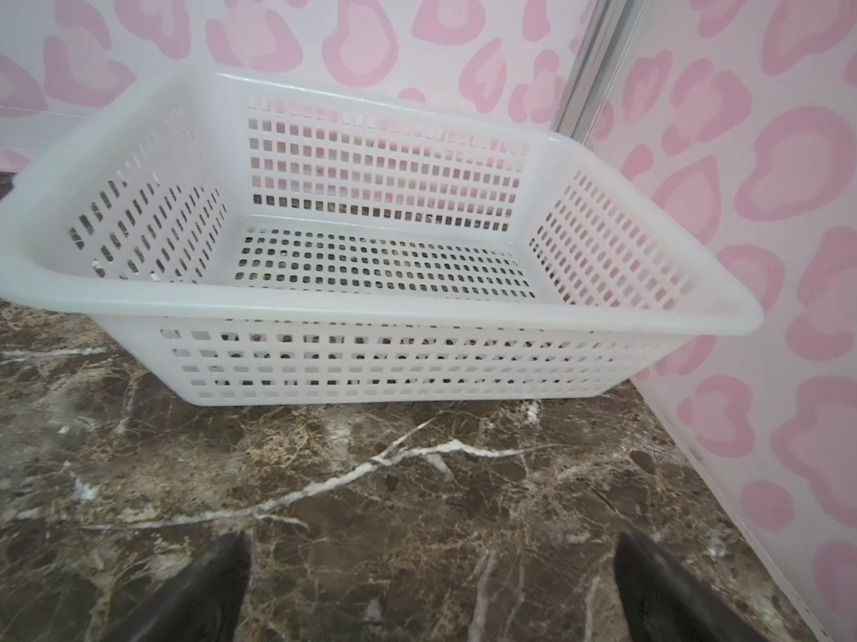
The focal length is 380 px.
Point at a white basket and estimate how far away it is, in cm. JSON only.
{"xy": [502, 274], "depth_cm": 36.0}
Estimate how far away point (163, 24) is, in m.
0.314
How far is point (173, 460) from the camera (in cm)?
18.9
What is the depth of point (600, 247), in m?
0.310
